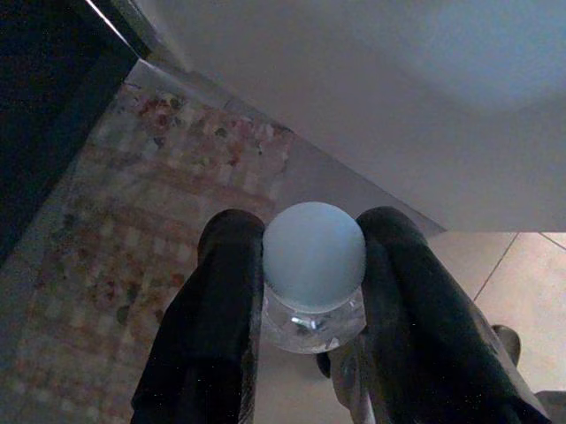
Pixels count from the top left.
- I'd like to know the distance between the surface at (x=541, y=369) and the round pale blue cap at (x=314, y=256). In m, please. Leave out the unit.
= 0.747
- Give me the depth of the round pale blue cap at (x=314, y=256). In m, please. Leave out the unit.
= 0.085
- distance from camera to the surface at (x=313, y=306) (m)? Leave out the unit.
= 0.085
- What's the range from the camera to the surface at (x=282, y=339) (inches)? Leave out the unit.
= 4.2
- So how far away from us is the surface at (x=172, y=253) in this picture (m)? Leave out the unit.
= 0.670
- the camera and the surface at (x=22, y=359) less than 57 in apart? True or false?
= True
